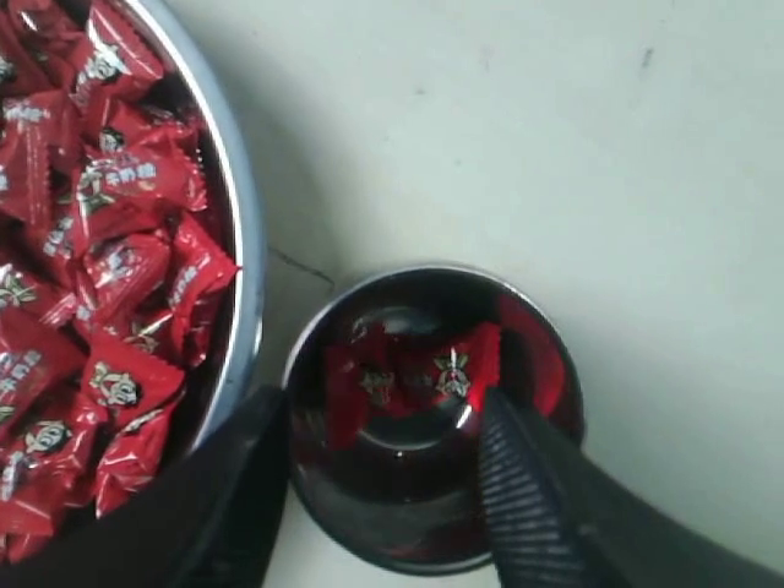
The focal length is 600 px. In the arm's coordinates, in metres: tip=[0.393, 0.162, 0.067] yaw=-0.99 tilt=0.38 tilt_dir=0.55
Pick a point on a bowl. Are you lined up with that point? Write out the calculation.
Bowl: at (414, 532)
Where the gripper would land: (381, 378)
Gap right in the image ≈ 0.008 m
Gap up in the image ≈ -0.030 m
Image right, in the arm's axes = (cos(yaw), sin(yaw)) = (cos(-0.99), sin(-0.99)) = (0.549, -0.836)
Image up, in the arm's axes = (-sin(yaw), cos(yaw)) = (0.836, 0.549)
Move = gap right × image right + gap up × image up = 0.008 × (0.549, -0.836) + (-0.030) × (0.836, 0.549) = (-0.021, -0.023) m
Goal = tip + move = (0.393, 0.162) + (-0.021, -0.023) = (0.372, 0.139) m
Distance to move = √((-0.021)² + (-0.023)²) = 0.031 m
Lined up (within 0.02 m)? 0.031 ≥ 0.02, so no
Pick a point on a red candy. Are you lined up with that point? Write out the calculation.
Red candy: at (126, 380)
Where the gripper would land: (381, 378)
Gap right in the image ≈ -0.075 m
Gap up in the image ≈ -0.001 m
Image right, in the arm's axes = (cos(yaw), sin(yaw)) = (cos(-0.99), sin(-0.99)) = (0.549, -0.836)
Image up, in the arm's axes = (-sin(yaw), cos(yaw)) = (0.836, 0.549)
Move = gap right × image right + gap up × image up = -0.075 × (0.549, -0.836) + (-0.001) × (0.836, 0.549) = (-0.042, 0.062) m
Goal = tip + move = (0.393, 0.162) + (-0.042, 0.062) = (0.351, 0.224) m
Distance to move = √((-0.042)² + 0.062²) = 0.075 m
Lined up (within 0.02 m)? 0.075 ≥ 0.02, so no
